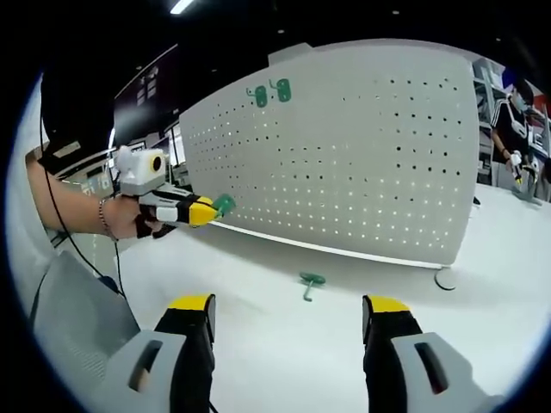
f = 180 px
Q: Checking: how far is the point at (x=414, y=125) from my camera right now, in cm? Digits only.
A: 19.0
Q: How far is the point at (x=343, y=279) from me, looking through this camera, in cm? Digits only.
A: 28.4
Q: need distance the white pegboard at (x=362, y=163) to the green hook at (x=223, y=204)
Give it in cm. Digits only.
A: 21.7
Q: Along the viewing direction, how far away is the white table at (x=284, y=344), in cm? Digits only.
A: 18.6
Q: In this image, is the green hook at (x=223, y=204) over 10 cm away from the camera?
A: Yes.
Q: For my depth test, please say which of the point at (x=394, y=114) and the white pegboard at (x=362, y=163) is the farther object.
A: white pegboard at (x=362, y=163)
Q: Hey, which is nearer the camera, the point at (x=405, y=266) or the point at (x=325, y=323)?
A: point at (x=325, y=323)
